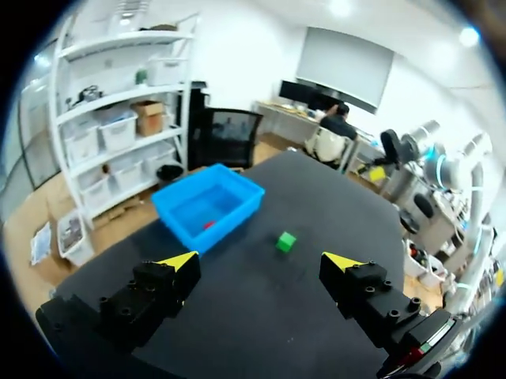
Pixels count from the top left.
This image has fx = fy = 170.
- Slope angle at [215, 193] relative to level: 3 degrees
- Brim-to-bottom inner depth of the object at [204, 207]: 2.7 inches
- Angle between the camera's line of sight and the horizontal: 36 degrees
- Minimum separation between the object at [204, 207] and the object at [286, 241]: 3.5 inches
